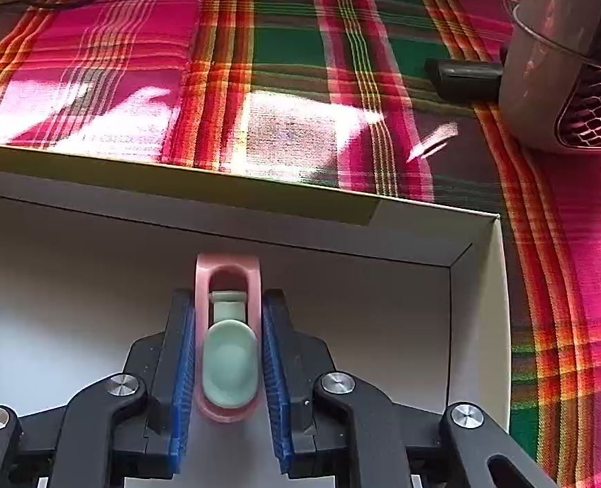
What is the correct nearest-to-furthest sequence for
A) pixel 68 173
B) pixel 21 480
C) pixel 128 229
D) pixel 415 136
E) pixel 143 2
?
pixel 21 480
pixel 68 173
pixel 128 229
pixel 415 136
pixel 143 2

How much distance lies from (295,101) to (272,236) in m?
0.073

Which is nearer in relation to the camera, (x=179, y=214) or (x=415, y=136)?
(x=179, y=214)

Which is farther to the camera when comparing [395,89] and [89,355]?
[395,89]

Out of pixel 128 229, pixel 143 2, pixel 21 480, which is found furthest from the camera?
pixel 143 2

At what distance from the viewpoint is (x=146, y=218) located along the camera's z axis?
13.7 cm

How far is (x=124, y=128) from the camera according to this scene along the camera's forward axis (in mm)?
164

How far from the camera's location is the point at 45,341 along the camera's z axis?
11.9 cm

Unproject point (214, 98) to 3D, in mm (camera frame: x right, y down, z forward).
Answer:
(-37, -64, 175)

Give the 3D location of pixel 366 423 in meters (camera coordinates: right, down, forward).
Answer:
(0.013, 0.032, 0.071)

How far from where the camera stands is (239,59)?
0.636 feet

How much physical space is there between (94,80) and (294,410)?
17.7 cm

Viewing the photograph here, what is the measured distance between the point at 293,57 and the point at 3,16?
206 mm

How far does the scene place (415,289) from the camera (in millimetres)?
141

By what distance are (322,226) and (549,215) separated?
0.372 ft

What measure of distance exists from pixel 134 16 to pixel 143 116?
0.294 feet

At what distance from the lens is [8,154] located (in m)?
0.113

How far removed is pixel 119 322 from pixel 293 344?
0.065 m

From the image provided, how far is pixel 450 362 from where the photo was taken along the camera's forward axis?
131 millimetres

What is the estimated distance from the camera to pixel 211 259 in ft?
0.386

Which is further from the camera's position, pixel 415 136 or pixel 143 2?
pixel 143 2

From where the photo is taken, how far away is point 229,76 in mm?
182

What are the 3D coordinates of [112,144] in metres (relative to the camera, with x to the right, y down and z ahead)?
(-0.077, -0.041, 0.160)
